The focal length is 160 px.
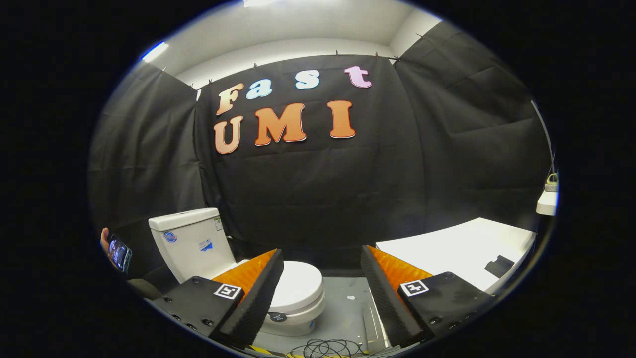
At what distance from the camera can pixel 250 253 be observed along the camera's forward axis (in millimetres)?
1377

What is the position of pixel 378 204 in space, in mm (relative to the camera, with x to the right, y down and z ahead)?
(414, 187, 1119)

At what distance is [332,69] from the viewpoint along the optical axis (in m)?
1.022

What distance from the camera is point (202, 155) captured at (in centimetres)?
124.7

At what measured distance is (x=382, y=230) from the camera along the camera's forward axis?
114.0 cm

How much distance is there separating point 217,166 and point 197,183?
12.33 inches

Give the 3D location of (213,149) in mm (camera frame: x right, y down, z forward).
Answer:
(-1065, -366, 1270)

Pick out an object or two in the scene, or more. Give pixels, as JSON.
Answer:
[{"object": "bowl", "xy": [298, 318]}, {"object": "white table", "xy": [457, 253]}, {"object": "phone", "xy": [119, 252]}]

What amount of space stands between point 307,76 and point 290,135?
62.7 centimetres

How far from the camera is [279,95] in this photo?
3.630 feet

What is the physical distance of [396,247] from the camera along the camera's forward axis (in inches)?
18.05

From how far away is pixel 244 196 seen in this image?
1.279m

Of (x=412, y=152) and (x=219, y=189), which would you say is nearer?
(x=412, y=152)

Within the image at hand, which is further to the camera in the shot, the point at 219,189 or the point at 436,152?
the point at 219,189

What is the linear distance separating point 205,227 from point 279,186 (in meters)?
0.699

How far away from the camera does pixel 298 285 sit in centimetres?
49.7

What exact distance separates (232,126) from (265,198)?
0.817 meters
